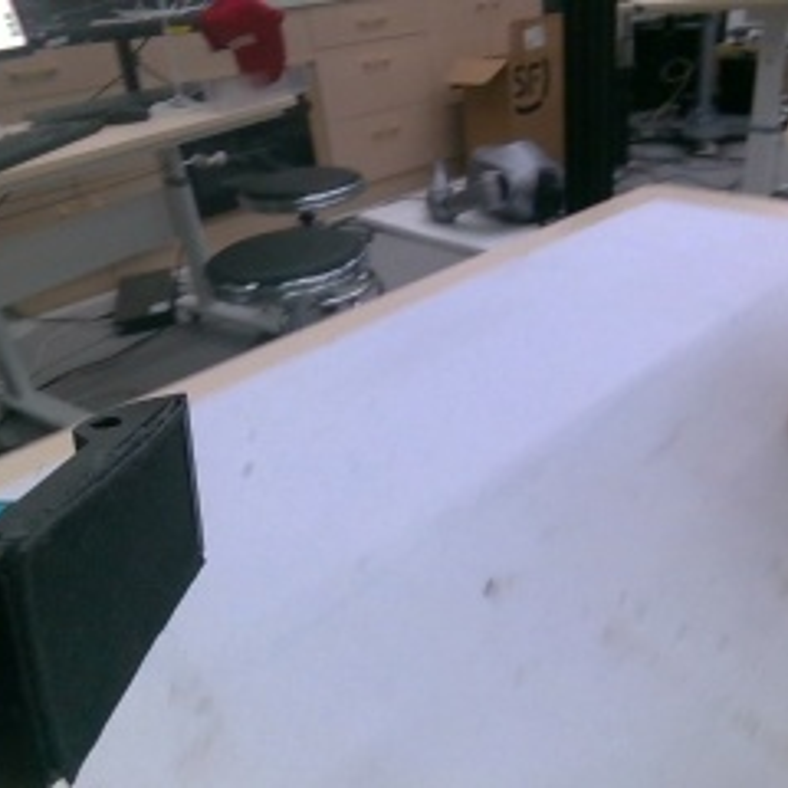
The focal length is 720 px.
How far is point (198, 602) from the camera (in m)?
0.30
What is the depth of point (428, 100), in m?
3.02
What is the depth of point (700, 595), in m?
0.28
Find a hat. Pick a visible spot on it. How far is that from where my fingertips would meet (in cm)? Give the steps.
Where the fingertips would meet: at (497, 441), depth: about 11.4 cm
Hat: at (244, 41), depth: about 159.5 cm
Ahead = object depth - fingertip depth = 159.5 - 11.4 = 148.1 cm
Right of the fingertips: about -44.3 cm
Down from the fingertips: about -80.1 cm
Total distance = sqrt(ahead^2 + right^2 + down^2) = sqrt(148.1^2 + (-44.3)^2 + (-80.1)^2) = 174.1 cm
